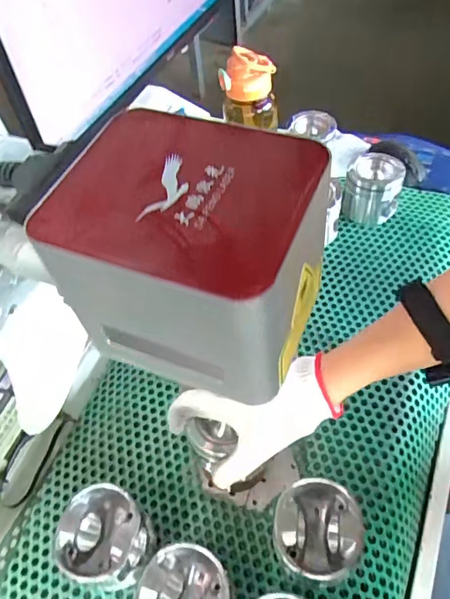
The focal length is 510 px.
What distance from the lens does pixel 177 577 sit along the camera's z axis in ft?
1.481

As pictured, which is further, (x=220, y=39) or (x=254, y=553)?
(x=220, y=39)

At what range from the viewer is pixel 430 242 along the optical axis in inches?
27.65

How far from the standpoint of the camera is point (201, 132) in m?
0.253

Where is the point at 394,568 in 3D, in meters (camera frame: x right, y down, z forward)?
(0.164, 0.260, 0.494)

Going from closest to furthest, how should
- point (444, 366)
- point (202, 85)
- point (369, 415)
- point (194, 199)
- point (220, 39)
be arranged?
point (194, 199)
point (444, 366)
point (369, 415)
point (202, 85)
point (220, 39)

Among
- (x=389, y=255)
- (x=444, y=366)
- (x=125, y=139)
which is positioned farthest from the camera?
(x=389, y=255)

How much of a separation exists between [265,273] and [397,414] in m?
0.424

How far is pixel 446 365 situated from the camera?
41.7cm

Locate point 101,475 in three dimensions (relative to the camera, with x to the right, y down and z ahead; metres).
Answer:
(-0.134, 0.190, 0.555)

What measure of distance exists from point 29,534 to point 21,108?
0.420 m

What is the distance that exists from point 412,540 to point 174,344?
0.413 m

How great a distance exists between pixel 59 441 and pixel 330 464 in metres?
0.307

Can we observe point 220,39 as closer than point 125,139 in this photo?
No

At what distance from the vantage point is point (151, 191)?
0.232 meters

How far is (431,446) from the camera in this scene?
58.4cm

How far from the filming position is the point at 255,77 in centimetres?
76.5

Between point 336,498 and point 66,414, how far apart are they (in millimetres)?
321

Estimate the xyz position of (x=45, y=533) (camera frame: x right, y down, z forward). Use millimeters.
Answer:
(-184, 239, 526)

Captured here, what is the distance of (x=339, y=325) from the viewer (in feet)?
2.093

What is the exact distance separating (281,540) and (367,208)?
0.452 metres

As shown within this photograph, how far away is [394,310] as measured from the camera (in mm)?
417

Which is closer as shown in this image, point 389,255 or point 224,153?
point 224,153
